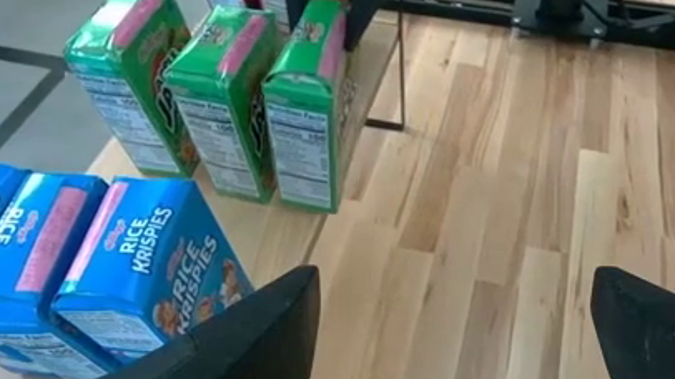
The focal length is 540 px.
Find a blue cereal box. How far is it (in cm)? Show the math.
Position in the image: (157, 278)
Endpoints: (55, 310), (214, 220)
Size in the image = sqrt((214 - 55)^2 + (310 - 220)^2) = 183 px
Physical size ≈ 8.4 cm
Depth = focal length * physical size / size in the image = 540 * 8.4 / 183 = 24.8 cm
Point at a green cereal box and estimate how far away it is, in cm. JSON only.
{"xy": [120, 52], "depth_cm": 32.5}
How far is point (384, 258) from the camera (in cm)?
54.5
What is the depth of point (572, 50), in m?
0.73
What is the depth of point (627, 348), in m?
0.09
